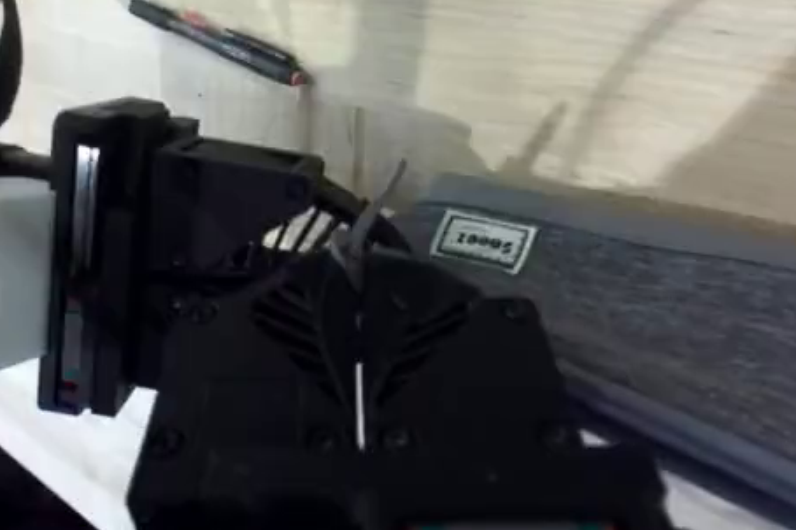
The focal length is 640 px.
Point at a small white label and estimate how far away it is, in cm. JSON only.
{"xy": [488, 241], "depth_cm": 23.7}
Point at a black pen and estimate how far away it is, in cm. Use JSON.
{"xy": [234, 46], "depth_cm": 33.9}
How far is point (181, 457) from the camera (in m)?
0.110
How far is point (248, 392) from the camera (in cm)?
12.5
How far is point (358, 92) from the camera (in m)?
0.312
